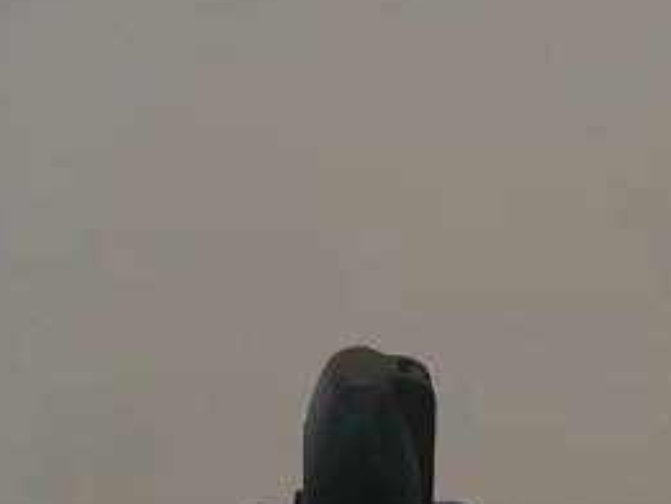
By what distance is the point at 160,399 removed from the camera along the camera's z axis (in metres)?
0.64

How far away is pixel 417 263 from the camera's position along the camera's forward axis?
0.55m

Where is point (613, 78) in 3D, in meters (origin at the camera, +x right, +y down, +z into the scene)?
(0.130, -0.080, 0.484)

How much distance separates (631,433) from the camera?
53.5 cm

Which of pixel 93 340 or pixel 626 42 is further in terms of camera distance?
pixel 93 340

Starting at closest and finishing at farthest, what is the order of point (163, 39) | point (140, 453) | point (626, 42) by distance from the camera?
point (626, 42)
point (163, 39)
point (140, 453)

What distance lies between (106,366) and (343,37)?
0.873 ft

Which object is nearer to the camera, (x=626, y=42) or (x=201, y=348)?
(x=626, y=42)

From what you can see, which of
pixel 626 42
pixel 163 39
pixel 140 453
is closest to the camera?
pixel 626 42

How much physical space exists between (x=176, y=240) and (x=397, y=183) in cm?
14.3

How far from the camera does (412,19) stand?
0.51 m

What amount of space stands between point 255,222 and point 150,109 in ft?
0.28

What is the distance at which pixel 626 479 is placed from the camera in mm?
543

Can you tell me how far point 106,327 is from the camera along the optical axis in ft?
2.09

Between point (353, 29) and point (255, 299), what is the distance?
0.17m

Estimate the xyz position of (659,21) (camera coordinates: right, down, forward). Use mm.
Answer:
(147, -104, 472)

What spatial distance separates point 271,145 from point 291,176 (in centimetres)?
2.0

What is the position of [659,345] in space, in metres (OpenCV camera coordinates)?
(0.166, 0.049, 0.516)

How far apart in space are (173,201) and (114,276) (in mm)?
68

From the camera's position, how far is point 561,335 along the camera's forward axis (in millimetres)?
531

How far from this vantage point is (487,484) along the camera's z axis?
1.877 feet

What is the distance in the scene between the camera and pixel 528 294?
0.53m

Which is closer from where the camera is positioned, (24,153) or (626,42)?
(626,42)
